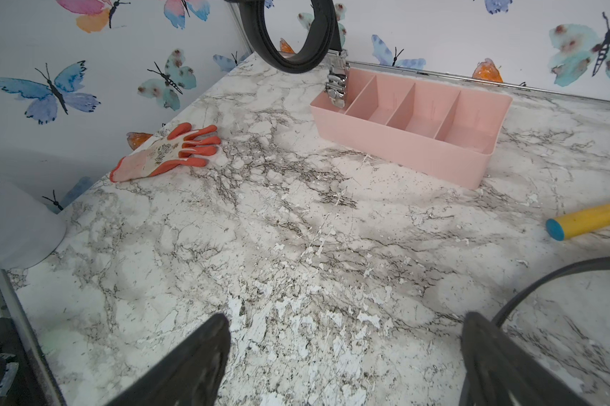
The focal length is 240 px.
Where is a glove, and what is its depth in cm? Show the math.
Pixel: (169, 152)
Edges: (122, 158), (220, 139)
Apparent size = sqrt((220 - 122)^2 + (158 - 139)^2) = 100 px
Physical size: about 21.8 cm
Depth = focal length * physical size / apparent size = 240 * 21.8 / 100 = 52.3 cm
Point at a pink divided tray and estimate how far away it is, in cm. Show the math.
Pixel: (428, 126)
Edges: (391, 160), (419, 80)
Apparent size = sqrt((419 - 391)^2 + (160 - 80)^2) = 85 px
Physical size: about 13.7 cm
Depth = focal length * physical size / apparent size = 240 * 13.7 / 85 = 38.7 cm
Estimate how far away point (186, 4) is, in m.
0.602
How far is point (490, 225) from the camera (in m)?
0.313
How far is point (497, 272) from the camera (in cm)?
28.1
